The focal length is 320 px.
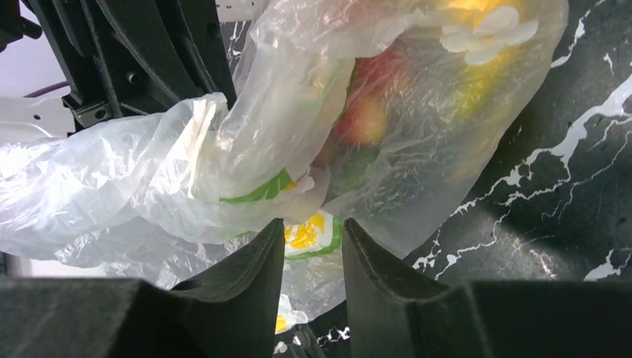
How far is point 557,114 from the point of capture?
17.9cm

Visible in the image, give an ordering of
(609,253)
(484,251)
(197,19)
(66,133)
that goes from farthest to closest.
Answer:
(66,133)
(484,251)
(609,253)
(197,19)

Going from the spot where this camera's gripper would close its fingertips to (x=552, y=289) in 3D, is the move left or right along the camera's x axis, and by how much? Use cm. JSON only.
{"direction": "right", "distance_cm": 2.6}

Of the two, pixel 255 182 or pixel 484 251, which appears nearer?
pixel 255 182

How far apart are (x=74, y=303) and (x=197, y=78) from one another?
14.3cm

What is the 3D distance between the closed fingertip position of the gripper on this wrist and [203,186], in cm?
5.1

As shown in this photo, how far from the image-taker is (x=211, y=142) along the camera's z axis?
12.5 cm

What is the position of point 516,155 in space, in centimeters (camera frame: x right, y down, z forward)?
(12.2, -1.6, 19.5)

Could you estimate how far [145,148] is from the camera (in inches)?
5.13

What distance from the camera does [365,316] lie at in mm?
91

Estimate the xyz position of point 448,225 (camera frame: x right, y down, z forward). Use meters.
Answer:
(0.093, 0.030, 0.227)

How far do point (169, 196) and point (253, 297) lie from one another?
0.065 metres

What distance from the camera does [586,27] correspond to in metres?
0.168

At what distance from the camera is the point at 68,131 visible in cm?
41.0

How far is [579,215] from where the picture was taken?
6.91 inches

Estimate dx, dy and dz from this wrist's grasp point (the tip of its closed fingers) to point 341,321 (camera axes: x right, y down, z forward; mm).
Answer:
(26, 112, 154)

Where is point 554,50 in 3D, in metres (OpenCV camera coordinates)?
(0.132, -0.073, 0.177)

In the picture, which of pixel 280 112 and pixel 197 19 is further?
pixel 197 19

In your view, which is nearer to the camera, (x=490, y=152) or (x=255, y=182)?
(x=255, y=182)

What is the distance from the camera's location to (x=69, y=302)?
0.106 ft

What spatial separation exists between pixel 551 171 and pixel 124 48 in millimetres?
233

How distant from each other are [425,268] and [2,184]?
249 mm

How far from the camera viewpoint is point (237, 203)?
0.135 m

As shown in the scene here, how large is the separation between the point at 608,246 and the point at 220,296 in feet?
0.665

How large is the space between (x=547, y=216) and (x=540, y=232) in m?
0.010

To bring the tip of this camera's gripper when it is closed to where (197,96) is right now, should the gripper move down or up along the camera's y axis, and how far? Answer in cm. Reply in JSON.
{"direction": "up", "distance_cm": 6.0}

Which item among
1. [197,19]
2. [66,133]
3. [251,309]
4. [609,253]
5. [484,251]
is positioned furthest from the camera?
[66,133]
